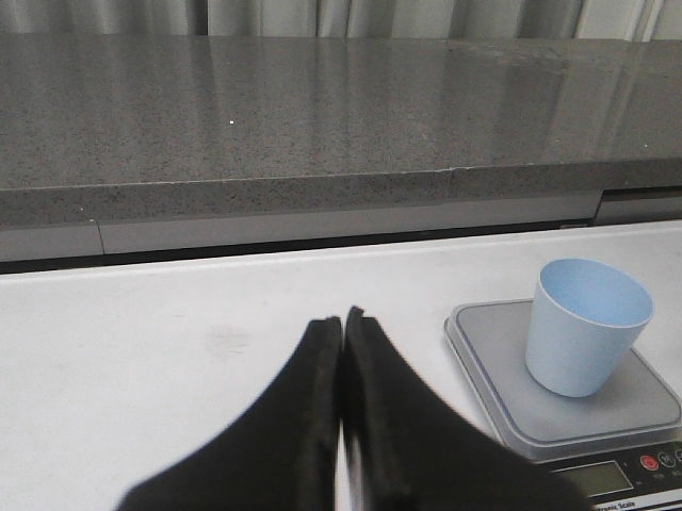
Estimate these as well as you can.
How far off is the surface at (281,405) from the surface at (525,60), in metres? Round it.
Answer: 1.06 metres
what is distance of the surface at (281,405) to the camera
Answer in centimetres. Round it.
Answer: 8 centimetres
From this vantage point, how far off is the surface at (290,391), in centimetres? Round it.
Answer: 9 centimetres
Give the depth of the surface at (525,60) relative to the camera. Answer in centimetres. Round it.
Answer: 101 centimetres
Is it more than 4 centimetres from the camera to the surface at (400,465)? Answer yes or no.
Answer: yes
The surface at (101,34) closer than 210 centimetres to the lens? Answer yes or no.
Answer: yes
